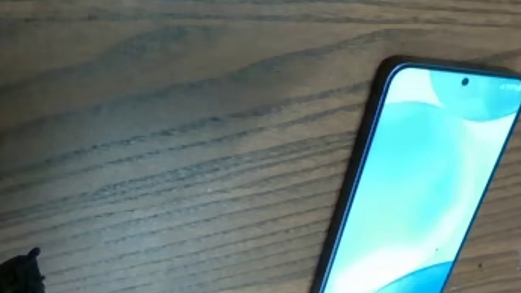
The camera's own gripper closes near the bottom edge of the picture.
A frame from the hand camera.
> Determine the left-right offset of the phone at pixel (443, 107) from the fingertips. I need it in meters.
0.067 metres right, roughly.
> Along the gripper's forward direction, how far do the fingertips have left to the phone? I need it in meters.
Roughly 0.113 metres ahead of the tips.
